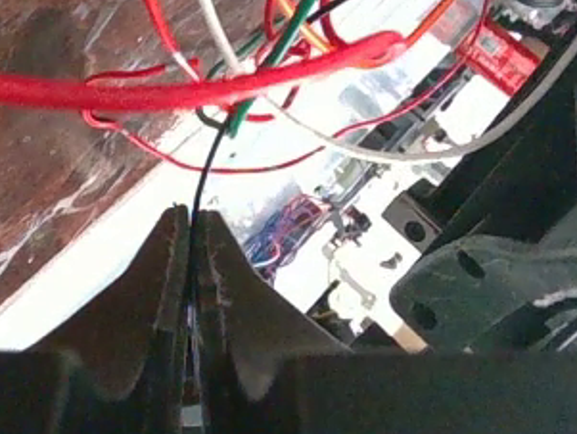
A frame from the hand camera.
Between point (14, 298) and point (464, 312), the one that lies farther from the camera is point (14, 298).
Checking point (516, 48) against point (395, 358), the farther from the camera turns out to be point (516, 48).
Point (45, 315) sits 267 mm from the camera.
